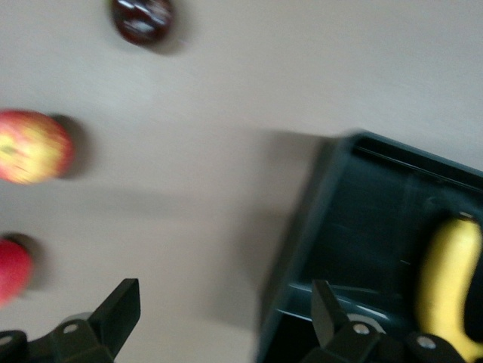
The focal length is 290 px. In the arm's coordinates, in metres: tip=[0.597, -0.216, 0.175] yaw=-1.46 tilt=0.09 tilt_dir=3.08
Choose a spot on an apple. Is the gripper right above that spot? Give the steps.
Apple: pixel (35, 145)
Going straight down, the gripper lands at: (237, 210)
Gap right in the image ≈ -0.183 m
Gap up in the image ≈ 0.081 m
Image right, in the arm's axes = (cos(yaw), sin(yaw)) = (cos(-1.46), sin(-1.46)) = (0.111, -0.994)
Image up, in the arm's axes = (-sin(yaw), cos(yaw)) = (0.994, 0.111)
Move = gap right × image right + gap up × image up = -0.183 × (0.111, -0.994) + 0.081 × (0.994, 0.111) = (0.060, 0.191) m
Goal = tip + move = (0.597, -0.216) + (0.060, 0.191) = (0.657, -0.025) m
Length of the move = √(0.060² + 0.191²) = 0.200 m
Lined up (within 0.02 m)? 0.200 ≥ 0.02, so no
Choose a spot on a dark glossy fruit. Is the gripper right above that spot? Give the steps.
Dark glossy fruit: pixel (143, 22)
Going straight down, the gripper lands at: (237, 210)
Gap right in the image ≈ -0.077 m
Gap up in the image ≈ 0.186 m
Image right, in the arm's axes = (cos(yaw), sin(yaw)) = (cos(-1.46), sin(-1.46)) = (0.111, -0.994)
Image up, in the arm's axes = (-sin(yaw), cos(yaw)) = (0.994, 0.111)
Move = gap right × image right + gap up × image up = -0.077 × (0.111, -0.994) + 0.186 × (0.994, 0.111) = (0.176, 0.097) m
Goal = tip + move = (0.597, -0.216) + (0.176, 0.097) = (0.773, -0.119) m
Length of the move = √(0.176² + 0.097²) = 0.201 m
Lined up (within 0.02 m)? 0.201 ≥ 0.02, so no
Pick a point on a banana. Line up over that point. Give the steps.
Banana: pixel (448, 266)
Going straight down, the gripper lands at: (237, 210)
Gap right in the image ≈ 0.227 m
Gap up in the image ≈ -0.055 m
Image right, in the arm's axes = (cos(yaw), sin(yaw)) = (cos(-1.46), sin(-1.46)) = (0.111, -0.994)
Image up, in the arm's axes = (-sin(yaw), cos(yaw)) = (0.994, 0.111)
Move = gap right × image right + gap up × image up = 0.227 × (0.111, -0.994) + (-0.055) × (0.994, 0.111) = (-0.029, -0.232) m
Goal = tip + move = (0.597, -0.216) + (-0.029, -0.232) = (0.568, -0.448) m
Length of the move = √((-0.029)² + (-0.232)²) = 0.234 m
Lined up before moving (within 0.02 m)? 0.234 ≥ 0.02, so no
